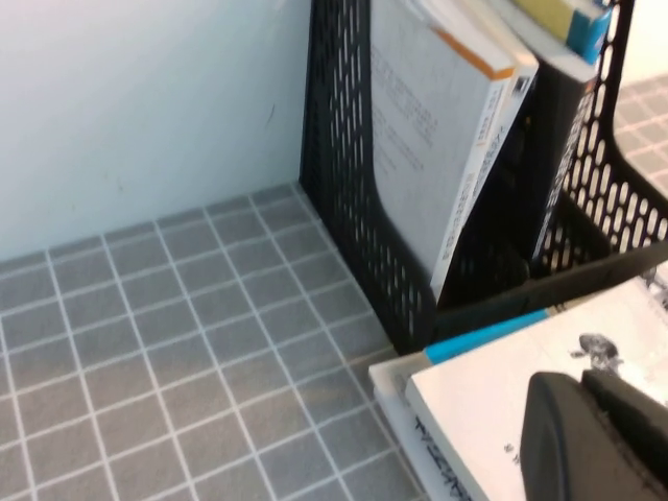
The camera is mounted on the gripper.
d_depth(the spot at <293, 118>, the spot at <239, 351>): 10.0 centimetres.
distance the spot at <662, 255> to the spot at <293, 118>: 35.6 centimetres.
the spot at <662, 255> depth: 52.1 centimetres.
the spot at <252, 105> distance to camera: 59.7 centimetres.
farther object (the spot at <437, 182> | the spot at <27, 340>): The spot at <27, 340>.
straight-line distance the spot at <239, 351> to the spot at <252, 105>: 23.2 centimetres.
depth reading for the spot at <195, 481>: 45.3 centimetres.
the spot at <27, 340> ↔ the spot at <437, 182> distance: 35.6 centimetres.
